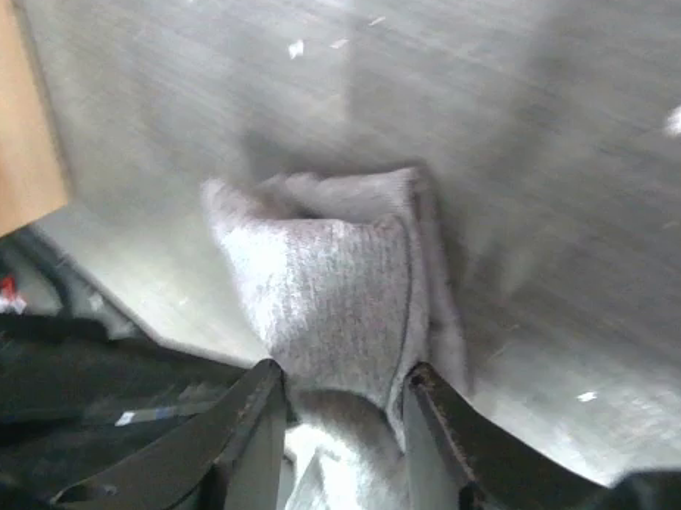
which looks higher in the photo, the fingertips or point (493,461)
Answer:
the fingertips
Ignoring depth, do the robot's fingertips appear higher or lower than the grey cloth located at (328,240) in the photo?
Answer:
lower
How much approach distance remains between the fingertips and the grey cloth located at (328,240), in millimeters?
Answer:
8 mm
